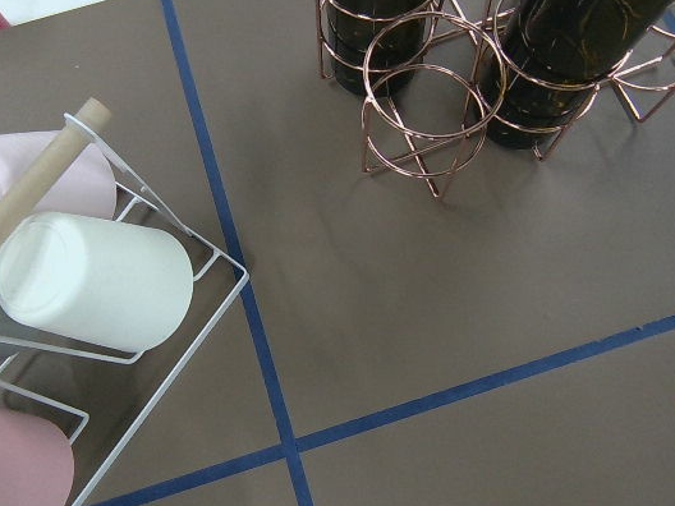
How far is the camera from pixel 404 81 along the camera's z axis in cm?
47.8

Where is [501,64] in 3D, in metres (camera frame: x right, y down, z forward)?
(0.101, -0.116, 0.366)

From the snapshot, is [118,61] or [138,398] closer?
[138,398]

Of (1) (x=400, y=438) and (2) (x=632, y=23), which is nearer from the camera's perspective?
(2) (x=632, y=23)

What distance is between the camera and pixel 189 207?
0.461 m

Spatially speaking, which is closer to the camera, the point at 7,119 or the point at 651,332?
the point at 651,332

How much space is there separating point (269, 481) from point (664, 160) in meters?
0.385

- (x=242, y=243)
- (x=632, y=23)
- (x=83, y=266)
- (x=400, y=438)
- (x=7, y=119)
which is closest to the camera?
(x=83, y=266)

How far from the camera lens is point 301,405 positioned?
42.2cm

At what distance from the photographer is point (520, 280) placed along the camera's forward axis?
44.3 cm

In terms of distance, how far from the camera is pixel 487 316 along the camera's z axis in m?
0.437

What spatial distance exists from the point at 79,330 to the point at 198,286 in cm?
14.5

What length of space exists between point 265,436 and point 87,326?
0.165 m

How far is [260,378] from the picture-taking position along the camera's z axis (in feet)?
1.400

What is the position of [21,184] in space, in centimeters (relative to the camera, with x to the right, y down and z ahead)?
(-14.9, -3.2, 28.1)

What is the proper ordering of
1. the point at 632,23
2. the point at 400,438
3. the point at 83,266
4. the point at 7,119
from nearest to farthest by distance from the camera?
the point at 83,266 → the point at 632,23 → the point at 400,438 → the point at 7,119

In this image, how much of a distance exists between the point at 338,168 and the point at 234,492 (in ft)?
0.820

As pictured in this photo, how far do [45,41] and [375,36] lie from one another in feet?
0.953

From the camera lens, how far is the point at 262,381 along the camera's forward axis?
0.426 m

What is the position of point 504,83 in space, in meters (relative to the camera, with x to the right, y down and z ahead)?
(0.104, -0.106, 0.372)

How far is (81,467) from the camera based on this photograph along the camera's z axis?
41.2 cm

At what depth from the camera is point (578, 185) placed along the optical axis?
0.462 m
